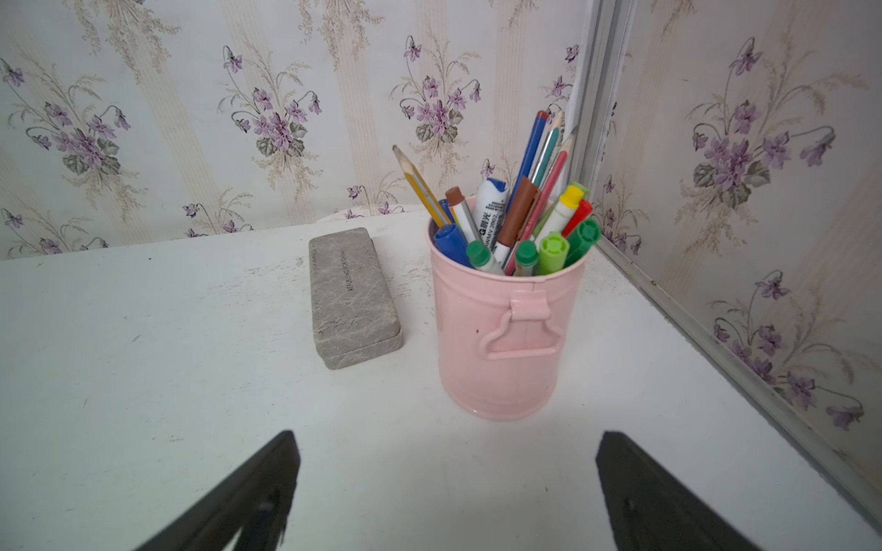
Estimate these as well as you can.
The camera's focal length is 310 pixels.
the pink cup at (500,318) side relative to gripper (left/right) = right
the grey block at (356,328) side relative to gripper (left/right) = left
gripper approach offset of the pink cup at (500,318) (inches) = 3
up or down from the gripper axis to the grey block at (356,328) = down
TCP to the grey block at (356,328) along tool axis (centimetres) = 14
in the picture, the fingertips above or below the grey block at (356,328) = below
